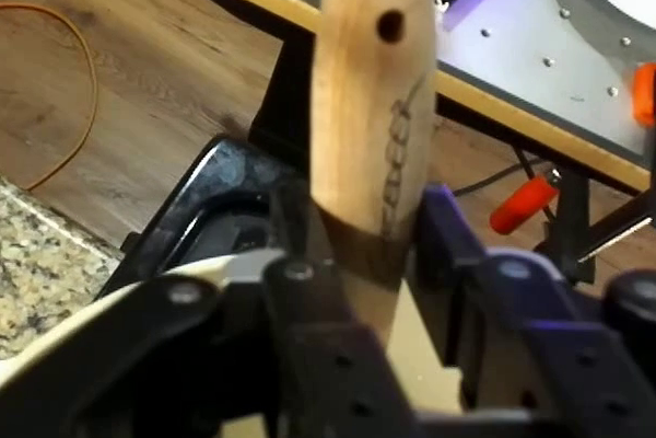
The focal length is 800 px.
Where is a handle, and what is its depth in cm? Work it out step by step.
Position in the image: (374, 44)
Endpoints: (311, 116), (432, 122)
Span in the image = √((432 - 311)² + (122 - 116)²) = 121 px
Physical span ≈ 2.2 cm
Distance = focal length · physical span / span in the image = 800 · 2.2 / 121 = 14.5 cm
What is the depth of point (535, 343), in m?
0.10
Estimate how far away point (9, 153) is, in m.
1.38
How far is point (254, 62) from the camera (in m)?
1.54
